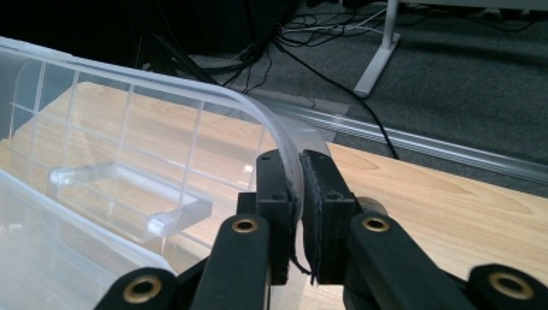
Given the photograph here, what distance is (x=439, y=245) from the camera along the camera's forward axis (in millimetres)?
288

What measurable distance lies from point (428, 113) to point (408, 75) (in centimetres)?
25.4

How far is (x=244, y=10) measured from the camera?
1.433m

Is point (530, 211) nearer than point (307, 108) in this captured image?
Yes

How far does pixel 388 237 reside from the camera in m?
0.068

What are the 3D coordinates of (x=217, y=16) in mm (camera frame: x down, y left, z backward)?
(-680, 278, -1492)

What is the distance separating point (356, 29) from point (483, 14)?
2.147 feet

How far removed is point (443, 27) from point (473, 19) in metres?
0.168

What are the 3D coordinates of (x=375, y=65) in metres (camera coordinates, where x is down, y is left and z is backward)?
(-0.420, -0.479, -1.452)

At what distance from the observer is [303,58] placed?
5.334ft

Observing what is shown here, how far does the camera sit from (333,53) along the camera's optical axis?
1.618 meters

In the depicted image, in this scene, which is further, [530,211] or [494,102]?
[494,102]

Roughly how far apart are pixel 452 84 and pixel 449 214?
1264mm

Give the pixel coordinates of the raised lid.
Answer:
[143,89]

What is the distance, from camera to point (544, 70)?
1.327 m

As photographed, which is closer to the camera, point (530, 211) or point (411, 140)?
point (530, 211)

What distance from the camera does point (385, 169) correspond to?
0.349 metres

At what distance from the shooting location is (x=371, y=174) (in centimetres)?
34.6
